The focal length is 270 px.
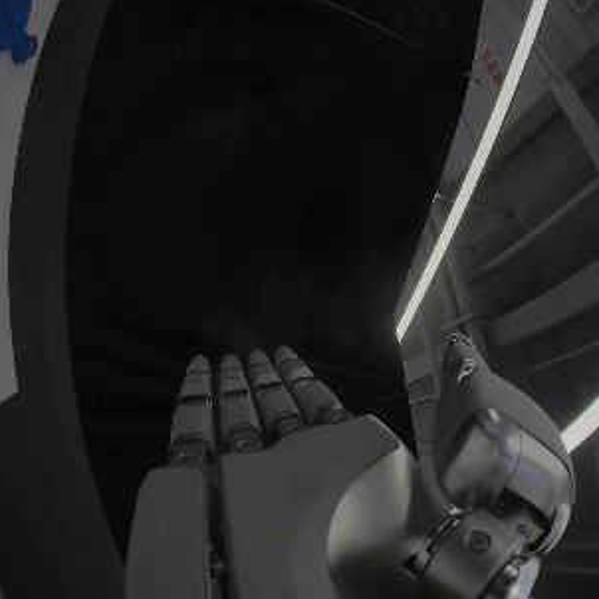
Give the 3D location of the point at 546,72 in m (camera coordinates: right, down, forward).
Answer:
(1.989, -1.504, 1.230)

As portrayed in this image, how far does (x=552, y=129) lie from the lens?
5.454ft

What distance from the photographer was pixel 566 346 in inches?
76.15

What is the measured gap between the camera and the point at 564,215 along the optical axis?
157.4 cm

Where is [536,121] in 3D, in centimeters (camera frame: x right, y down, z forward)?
(224.8, -136.3, 165.4)

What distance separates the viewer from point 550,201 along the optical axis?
187.7 cm

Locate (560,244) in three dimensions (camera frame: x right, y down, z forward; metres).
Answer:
(2.699, -0.397, 1.885)

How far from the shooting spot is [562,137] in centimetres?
157.7

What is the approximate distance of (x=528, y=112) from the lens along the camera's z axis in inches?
60.75

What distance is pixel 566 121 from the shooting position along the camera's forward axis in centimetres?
148.3

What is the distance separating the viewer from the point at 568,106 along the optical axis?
3.888 ft

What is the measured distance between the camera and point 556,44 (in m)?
1.052
